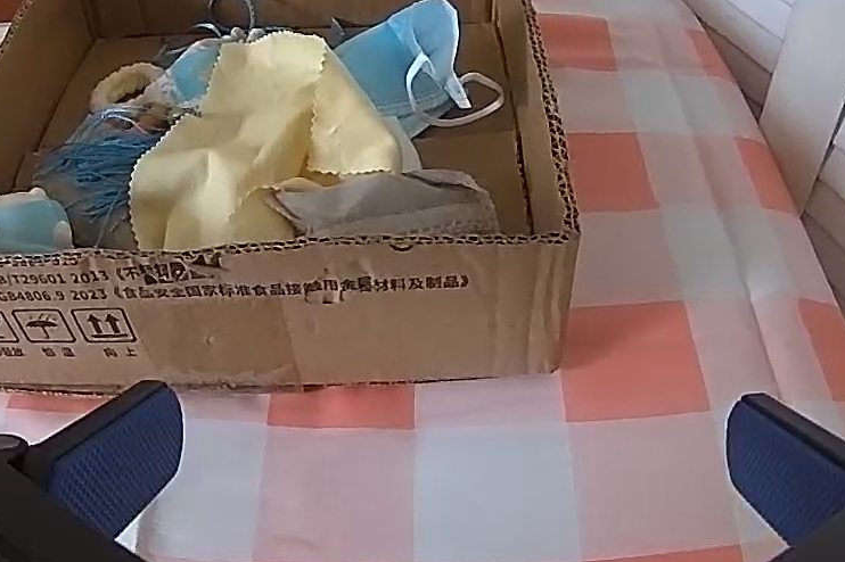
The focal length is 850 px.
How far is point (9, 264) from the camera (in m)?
0.258
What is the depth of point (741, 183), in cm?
41.0
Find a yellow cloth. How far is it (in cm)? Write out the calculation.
Position in the image: (287, 113)
Edges: (132, 220), (354, 82)
Size in the image = √((354 − 132)² + (220 − 82)²) = 261 px
Real size ≈ 11.1 cm
Distance from the camera = focal length × real size / size in the image = 850 × 11.1 / 261 = 36.1 cm
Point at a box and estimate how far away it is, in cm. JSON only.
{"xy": [300, 313], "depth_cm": 28.3}
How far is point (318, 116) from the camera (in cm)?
35.6
